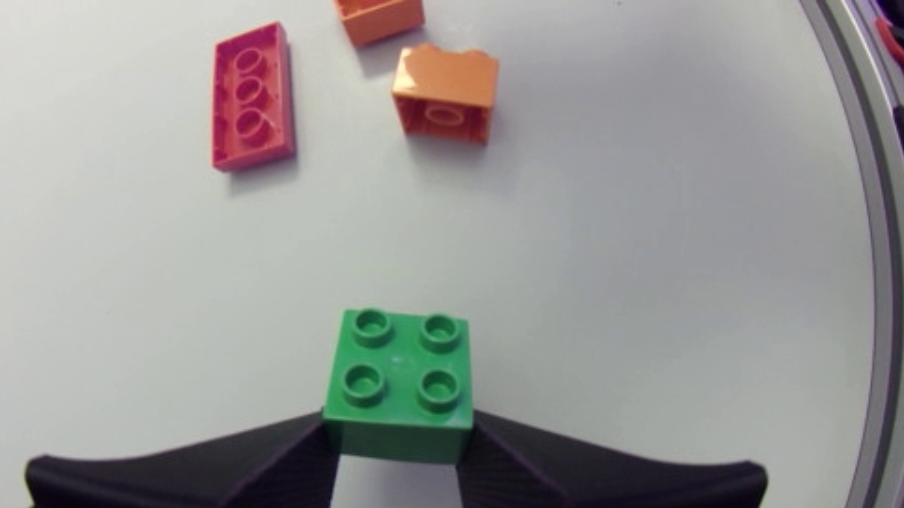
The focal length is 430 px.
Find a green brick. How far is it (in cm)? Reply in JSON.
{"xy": [398, 417], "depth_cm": 9.3}
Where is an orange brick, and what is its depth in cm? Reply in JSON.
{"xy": [443, 84], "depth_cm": 11.6}
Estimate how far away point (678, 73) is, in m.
0.13
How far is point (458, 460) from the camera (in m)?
0.10
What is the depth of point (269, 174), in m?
0.16
